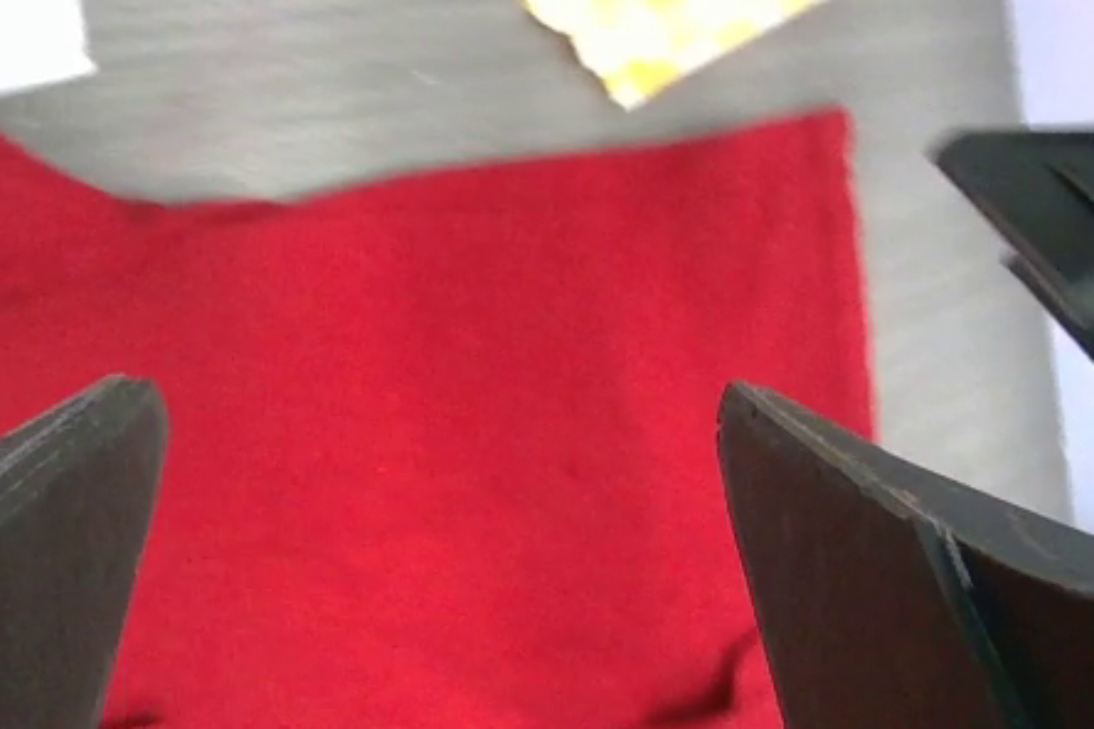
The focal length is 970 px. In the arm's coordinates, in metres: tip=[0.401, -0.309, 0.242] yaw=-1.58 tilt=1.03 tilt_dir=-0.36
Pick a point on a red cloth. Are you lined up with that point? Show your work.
Red cloth: at (444, 626)
Where the gripper would land, going straight down: (136, 359)
Gap right in the image ≈ 0.125 m
Gap up in the image ≈ -0.112 m
Image right, in the arm's axes = (cos(yaw), sin(yaw)) = (cos(-1.58), sin(-1.58)) = (-0.009, -1.000)
Image up, in the arm's axes = (-sin(yaw), cos(yaw)) = (1.000, -0.009)
Move = gap right × image right + gap up × image up = 0.125 × (-0.009, -1.000) + (-0.112) × (1.000, -0.009) = (-0.113, -0.124) m
Target = tip + move = (0.401, -0.309) + (-0.113, -0.124) = (0.288, -0.433) m
Length of the move = √((-0.113)² + (-0.124)²) = 0.168 m
Lined up (within 0.02 m)? 0.168 ≥ 0.02, so no
